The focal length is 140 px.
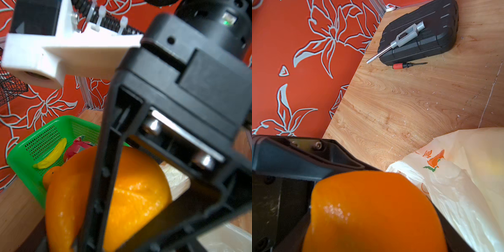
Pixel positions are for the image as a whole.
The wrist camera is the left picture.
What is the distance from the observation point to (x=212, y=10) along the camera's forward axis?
0.273 feet

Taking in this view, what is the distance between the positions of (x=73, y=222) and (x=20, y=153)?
54.4 cm

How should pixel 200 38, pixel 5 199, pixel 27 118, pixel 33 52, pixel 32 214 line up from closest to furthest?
pixel 200 38 < pixel 33 52 < pixel 32 214 < pixel 5 199 < pixel 27 118

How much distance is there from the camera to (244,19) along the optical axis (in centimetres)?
8.4

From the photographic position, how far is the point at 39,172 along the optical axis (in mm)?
486

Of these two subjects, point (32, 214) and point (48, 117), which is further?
point (48, 117)

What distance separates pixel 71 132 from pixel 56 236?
587 mm

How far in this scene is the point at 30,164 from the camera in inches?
19.71

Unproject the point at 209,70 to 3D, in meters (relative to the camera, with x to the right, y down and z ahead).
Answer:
(0.030, -0.019, 0.055)

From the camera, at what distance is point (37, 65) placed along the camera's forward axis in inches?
3.02

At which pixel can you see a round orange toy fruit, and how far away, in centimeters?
(137,196), 6.6 centimeters

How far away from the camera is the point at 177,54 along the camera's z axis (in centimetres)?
5.4

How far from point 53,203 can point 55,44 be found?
7.9cm

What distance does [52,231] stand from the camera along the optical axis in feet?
0.195

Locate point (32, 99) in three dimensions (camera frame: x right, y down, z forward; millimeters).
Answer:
(-383, -101, 536)

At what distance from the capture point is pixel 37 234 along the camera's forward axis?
61 millimetres

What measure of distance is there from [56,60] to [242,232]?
307 mm

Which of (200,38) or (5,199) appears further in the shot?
(5,199)
